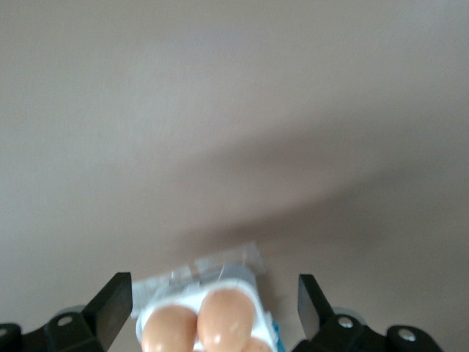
Q: Say the move that gets the fingers lined up with the egg at <225, 322>. I need it in m. Answer in a sentence.
A: 0.003m right and 0.043m down should do it.
Q: From the fingertips, how far forward (along the gripper axis) is the egg at <225, 322>, in m? Tell me briefly.
A: Still 0.024m.
